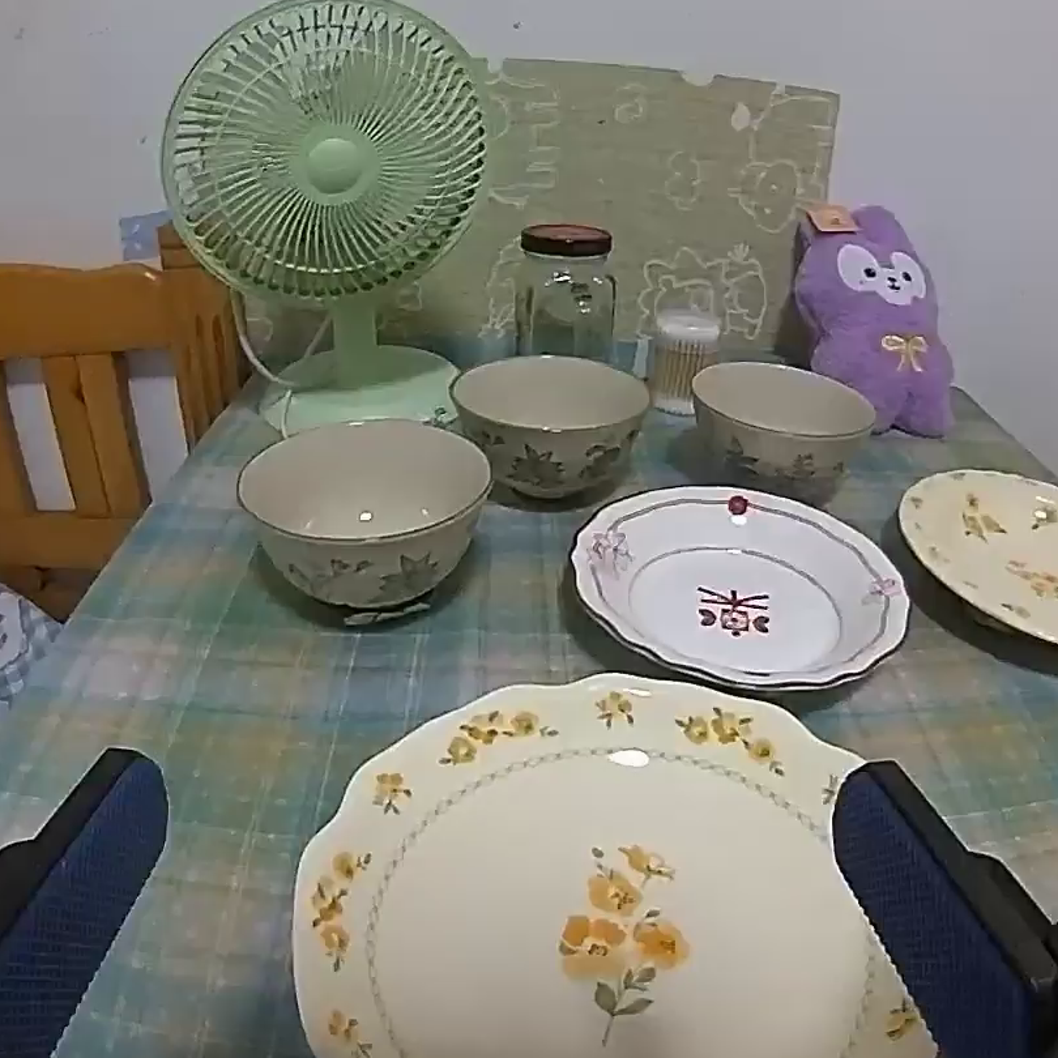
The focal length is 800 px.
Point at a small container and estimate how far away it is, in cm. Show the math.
Position in the image: (686, 335)
Edges: (674, 412), (690, 308)
Span in the image = √((690 − 674)² + (412 − 308)²) = 105 px
Physical span ≈ 8.7 cm
Distance = focal length × physical span ÷ span in the image = 800 × 8.7 ÷ 105 = 66.3 cm
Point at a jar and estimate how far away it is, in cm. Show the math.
Position in the image: (563, 294)
Edges: (517, 293), (614, 293)
Span in the image = 614 − 517 = 97 px
Physical span ≈ 7.5 cm
Distance = focal length × physical span ÷ span in the image = 800 × 7.5 ÷ 97 = 61.9 cm
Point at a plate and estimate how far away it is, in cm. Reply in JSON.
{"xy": [745, 589], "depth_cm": 42.1}
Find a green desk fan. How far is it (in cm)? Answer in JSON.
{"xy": [324, 146], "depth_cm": 43.8}
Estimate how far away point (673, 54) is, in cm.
61.3
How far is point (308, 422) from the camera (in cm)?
59.3
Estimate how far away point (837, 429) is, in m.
0.513
